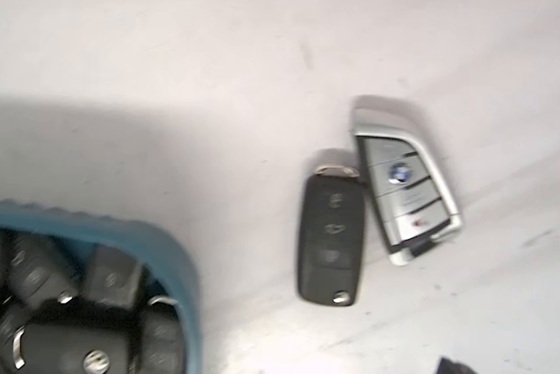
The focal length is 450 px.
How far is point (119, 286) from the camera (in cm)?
24.7
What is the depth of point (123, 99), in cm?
26.3
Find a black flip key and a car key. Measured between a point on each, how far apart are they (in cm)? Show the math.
Black flip key: pixel (333, 214), depth ≈ 23.1 cm
Car key: pixel (418, 211), depth ≈ 22.6 cm
Gap across the image ≈ 4.1 cm
Depth gap = 23.1 − 22.6 = 0.5 cm
Total distance = √(gap across the image² + depth gap²) = √(4.1² + 0.5²) = 4.1 cm
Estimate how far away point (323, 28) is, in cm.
24.3
